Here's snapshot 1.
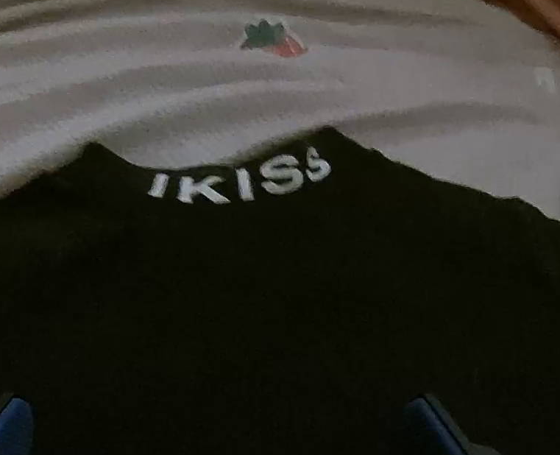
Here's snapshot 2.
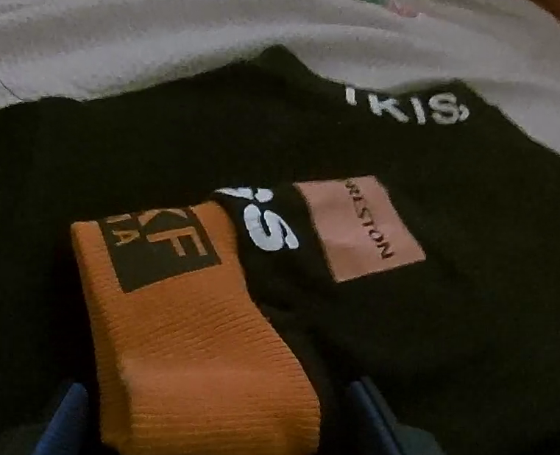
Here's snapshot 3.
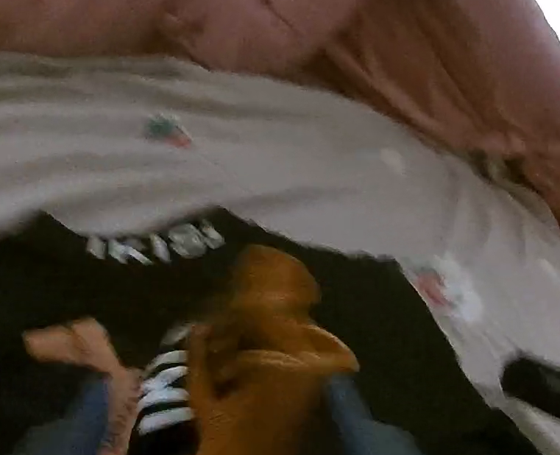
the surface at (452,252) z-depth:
0.444 meters.
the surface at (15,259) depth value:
0.232 meters.
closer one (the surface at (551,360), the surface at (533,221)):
The surface at (551,360).
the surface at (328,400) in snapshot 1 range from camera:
0.150 meters.
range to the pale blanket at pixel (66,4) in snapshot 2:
0.228 meters.
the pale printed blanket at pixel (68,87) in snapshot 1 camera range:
0.266 meters.
